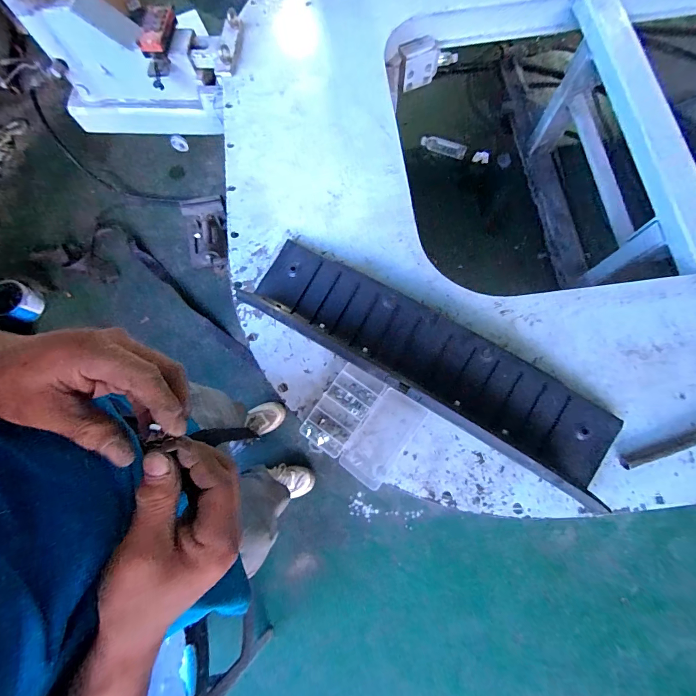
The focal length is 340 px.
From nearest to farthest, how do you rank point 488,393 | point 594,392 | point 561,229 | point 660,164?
point 488,393
point 594,392
point 660,164
point 561,229

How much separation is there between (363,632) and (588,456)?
3.177ft

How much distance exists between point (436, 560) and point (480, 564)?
0.157 metres

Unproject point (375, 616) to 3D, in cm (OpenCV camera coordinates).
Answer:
(9.5, 93.0, 116.6)

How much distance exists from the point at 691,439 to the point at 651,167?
2.712 ft

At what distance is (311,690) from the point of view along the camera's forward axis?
1.119 metres

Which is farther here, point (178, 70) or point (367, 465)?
point (178, 70)

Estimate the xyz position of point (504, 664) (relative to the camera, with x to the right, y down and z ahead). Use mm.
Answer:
(528, 1065, 1135)

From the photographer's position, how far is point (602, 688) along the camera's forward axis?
1159 mm

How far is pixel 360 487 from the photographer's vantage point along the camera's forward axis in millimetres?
1239

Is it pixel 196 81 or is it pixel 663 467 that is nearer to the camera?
pixel 663 467

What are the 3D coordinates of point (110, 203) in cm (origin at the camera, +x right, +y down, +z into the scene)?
(-111.0, -67.4, 157.8)

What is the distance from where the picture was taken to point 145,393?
21.5 centimetres

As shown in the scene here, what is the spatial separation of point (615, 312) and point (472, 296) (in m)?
0.348

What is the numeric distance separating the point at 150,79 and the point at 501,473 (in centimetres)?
158.6

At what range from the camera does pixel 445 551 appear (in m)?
1.188

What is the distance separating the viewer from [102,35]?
40.41 inches

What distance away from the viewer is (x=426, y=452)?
74.8cm

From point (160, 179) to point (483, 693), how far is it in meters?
2.443

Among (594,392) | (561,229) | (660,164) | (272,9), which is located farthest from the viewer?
(561,229)

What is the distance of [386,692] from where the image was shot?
111.0 cm

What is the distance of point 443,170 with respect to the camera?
5.352 ft

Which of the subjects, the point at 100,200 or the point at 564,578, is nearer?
the point at 564,578
